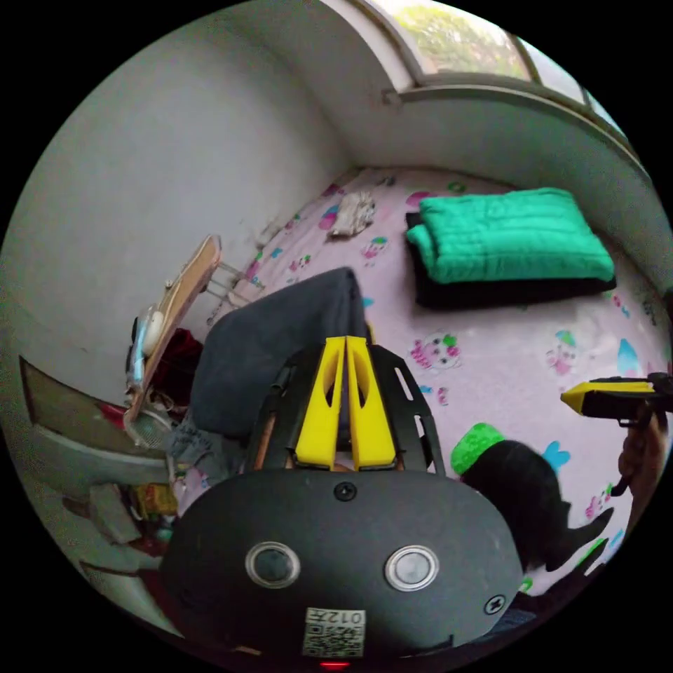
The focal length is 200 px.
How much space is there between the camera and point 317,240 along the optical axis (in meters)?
1.096

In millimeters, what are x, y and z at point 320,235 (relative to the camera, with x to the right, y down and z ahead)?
(-127, -644, 1106)

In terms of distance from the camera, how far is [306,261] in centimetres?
105.3

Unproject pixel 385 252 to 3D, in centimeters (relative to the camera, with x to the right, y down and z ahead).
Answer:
(20.3, -39.7, 82.1)

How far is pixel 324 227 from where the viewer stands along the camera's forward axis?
112.2 cm

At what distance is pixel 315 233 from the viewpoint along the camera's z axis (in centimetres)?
113.7

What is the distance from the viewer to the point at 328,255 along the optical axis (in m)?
0.993

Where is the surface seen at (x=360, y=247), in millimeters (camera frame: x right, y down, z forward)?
(98, -462, 911)

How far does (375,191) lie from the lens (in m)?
1.053

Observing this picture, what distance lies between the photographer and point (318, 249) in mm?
1057

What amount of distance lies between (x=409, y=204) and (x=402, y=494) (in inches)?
47.03

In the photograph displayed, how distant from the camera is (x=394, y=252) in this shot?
0.800 meters

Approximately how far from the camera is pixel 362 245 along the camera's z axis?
91.4 centimetres
